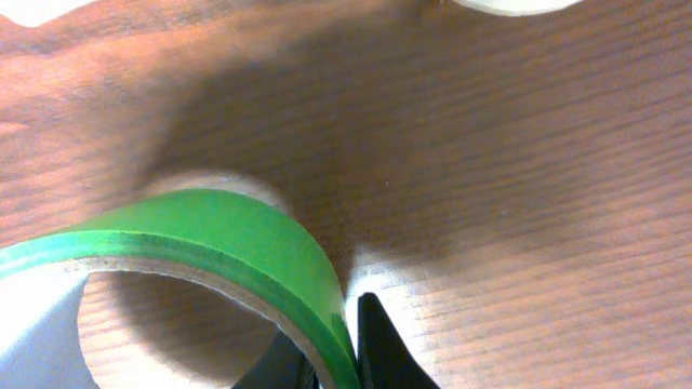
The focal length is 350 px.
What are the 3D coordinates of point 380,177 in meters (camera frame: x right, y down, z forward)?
(0.012, -0.005, 0.117)

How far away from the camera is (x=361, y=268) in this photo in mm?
122

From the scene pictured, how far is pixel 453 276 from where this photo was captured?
4.78 inches

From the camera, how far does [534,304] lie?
12.2 centimetres

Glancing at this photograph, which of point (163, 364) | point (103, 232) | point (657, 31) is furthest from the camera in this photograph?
point (163, 364)

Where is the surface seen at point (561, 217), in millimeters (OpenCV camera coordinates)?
(73, 8, 117)

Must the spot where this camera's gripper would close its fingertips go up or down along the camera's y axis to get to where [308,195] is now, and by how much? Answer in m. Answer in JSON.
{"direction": "up", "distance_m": 0.034}

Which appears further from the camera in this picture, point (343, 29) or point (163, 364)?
point (163, 364)

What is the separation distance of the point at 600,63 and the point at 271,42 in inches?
4.07

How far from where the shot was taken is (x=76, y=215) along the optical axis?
122 mm

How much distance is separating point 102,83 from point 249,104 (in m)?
0.05

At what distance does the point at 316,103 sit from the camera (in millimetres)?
113

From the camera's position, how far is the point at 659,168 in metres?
0.11

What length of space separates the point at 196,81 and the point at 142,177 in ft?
0.12

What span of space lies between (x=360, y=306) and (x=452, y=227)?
0.05m

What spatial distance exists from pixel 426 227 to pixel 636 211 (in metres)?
0.07

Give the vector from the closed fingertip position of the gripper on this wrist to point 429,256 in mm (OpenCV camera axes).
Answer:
(30, -13, 26)

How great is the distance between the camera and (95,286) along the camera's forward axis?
126 millimetres

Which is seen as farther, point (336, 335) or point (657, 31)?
point (657, 31)

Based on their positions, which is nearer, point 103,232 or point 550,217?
point 103,232

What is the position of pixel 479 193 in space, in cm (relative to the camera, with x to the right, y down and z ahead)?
(4.5, 0.0, 11.6)

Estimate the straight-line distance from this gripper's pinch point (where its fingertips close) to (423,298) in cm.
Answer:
4.0

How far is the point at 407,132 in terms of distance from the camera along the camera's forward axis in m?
0.11

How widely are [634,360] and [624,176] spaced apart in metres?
0.07

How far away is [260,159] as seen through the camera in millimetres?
117

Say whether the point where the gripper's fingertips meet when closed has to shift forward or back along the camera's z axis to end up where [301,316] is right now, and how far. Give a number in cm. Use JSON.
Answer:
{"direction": "back", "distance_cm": 3.3}

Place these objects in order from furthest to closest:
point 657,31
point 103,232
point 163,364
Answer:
point 163,364 → point 657,31 → point 103,232
